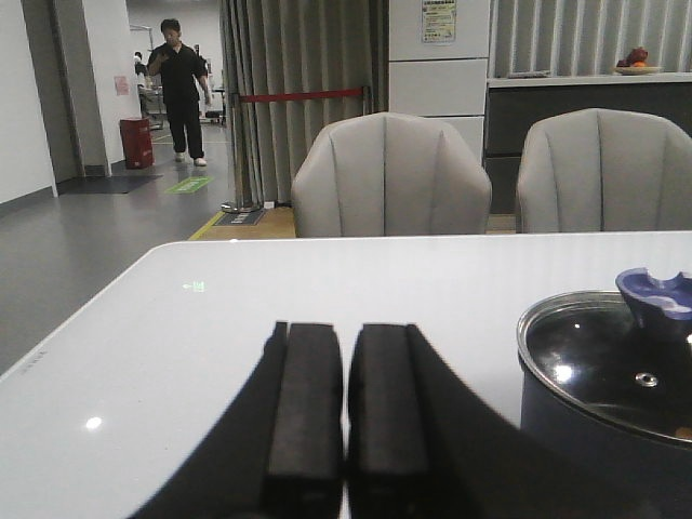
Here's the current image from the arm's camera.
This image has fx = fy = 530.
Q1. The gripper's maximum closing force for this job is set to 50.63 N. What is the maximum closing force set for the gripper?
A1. The maximum closing force is set to 50.63 N.

Q2. How far from the camera would you say the pot at (606, 415) is (centimetres)?
A2. Roughly 28.2 cm from the viewpoint.

Q3. Looking at this photo, what's the depth of the surface at (159, 449) (centimetres)?
A3. Looks like 40.3 cm.

Q4. What distance is the surface at (404, 29) from the camera at (centimetres)?
A4. I'd estimate 293.8 cm.

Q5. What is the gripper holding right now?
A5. The gripper isn't holding anything; there is nothing visible between its dark fingers.

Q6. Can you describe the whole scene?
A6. A white table fills the foreground, with a round dark pot-like object on the right and two light-coloured padded chairs behind it. Farther back there are grey curtains, white and dark cabinets, and a person in dark clothes on the left. The gripper's two dark fingers reach in from the bottom of the view.

Q7. Between the surface at (283, 308) and the surface at (500, 256), which is at greater depth?
A7. The surface at (500, 256) is more distant.

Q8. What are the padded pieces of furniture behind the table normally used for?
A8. They are chairs, which are normally used for sitting on.

